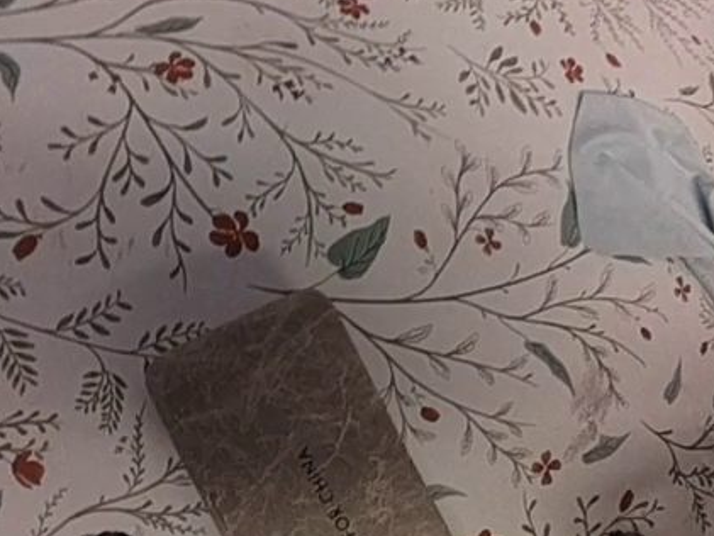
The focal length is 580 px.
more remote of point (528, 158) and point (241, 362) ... point (528, 158)
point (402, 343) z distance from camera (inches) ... 8.9
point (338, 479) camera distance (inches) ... 6.8
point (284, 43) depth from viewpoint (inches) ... 9.5
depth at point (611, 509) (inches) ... 9.4
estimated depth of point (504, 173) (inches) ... 10.3
